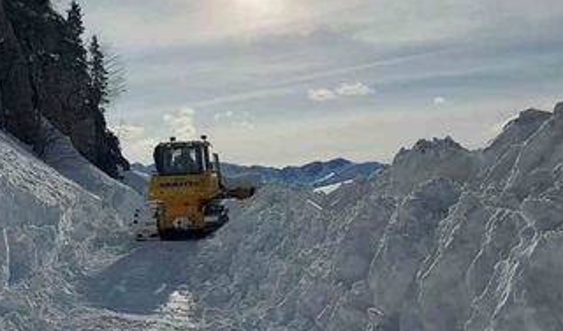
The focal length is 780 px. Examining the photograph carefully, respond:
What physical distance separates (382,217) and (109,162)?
2078 inches

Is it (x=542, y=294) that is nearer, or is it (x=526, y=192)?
(x=542, y=294)

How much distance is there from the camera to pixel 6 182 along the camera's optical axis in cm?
1908

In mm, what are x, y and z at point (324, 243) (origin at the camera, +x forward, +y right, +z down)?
(11297, 603, 1127)

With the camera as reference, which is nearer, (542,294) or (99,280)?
(542,294)

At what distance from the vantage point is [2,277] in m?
12.2

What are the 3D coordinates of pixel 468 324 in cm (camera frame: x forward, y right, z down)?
(559, 129, 111)

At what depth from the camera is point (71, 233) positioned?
22.5m

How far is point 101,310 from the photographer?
12.2 meters

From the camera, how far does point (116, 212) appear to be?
3738 centimetres

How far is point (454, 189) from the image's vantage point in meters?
8.44

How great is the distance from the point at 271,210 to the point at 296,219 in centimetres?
269

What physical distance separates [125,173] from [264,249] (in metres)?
53.7

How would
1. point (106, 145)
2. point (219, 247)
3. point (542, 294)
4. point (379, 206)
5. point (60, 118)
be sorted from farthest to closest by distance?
point (106, 145) → point (60, 118) → point (219, 247) → point (379, 206) → point (542, 294)

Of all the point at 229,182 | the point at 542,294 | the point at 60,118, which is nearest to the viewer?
the point at 542,294

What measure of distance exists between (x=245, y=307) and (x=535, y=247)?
23.9 feet

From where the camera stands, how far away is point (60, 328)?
10.4m

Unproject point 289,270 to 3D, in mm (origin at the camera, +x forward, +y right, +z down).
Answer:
(11398, 104, 1528)

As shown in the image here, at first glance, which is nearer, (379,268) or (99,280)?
(379,268)

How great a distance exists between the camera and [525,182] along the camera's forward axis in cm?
753

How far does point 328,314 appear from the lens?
8483 millimetres

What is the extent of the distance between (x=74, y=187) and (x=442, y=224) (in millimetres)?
26224

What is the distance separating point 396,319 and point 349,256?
2.04 m
